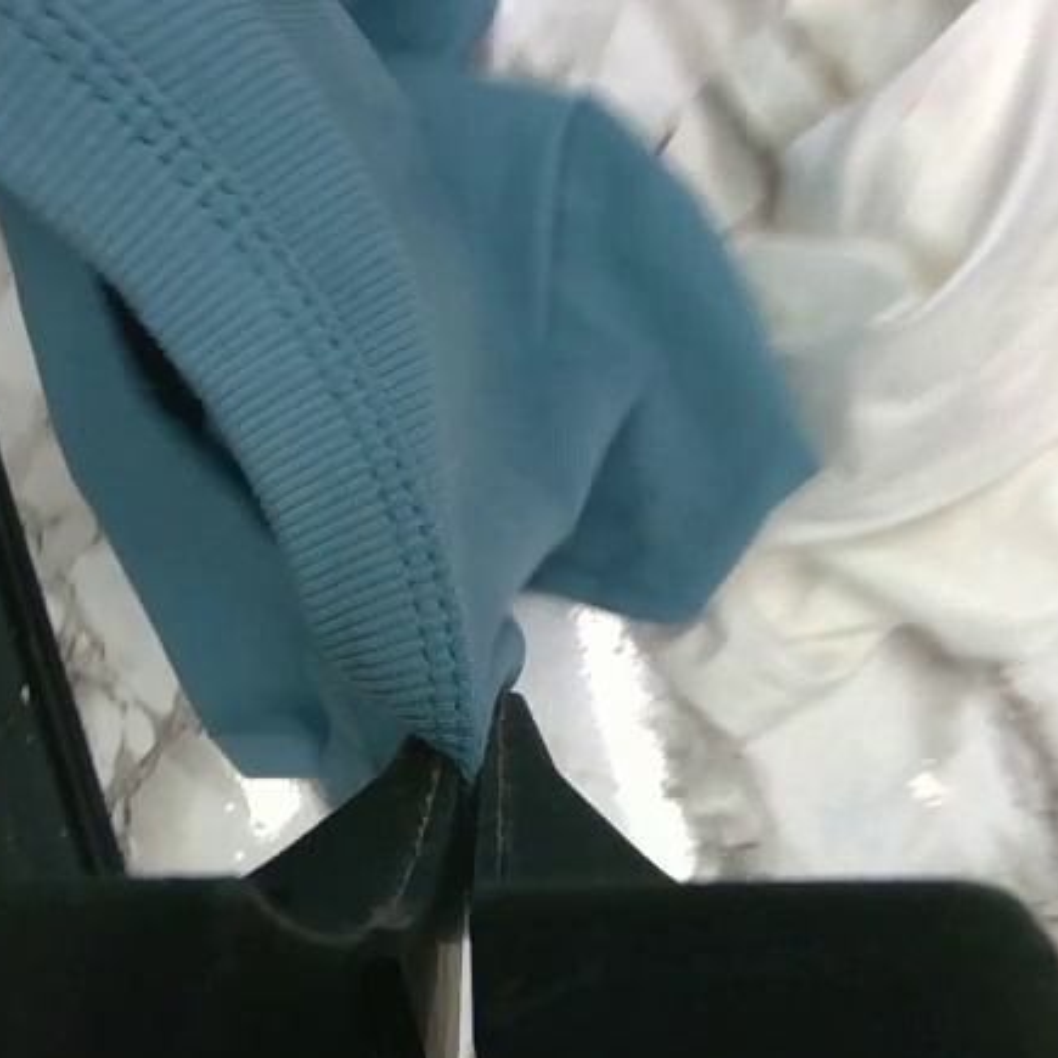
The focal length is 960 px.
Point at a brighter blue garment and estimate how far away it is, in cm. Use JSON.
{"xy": [412, 358], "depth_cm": 10.6}
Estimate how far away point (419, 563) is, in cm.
10.6
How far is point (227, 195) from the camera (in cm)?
9.5
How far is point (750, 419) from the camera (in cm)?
27.4
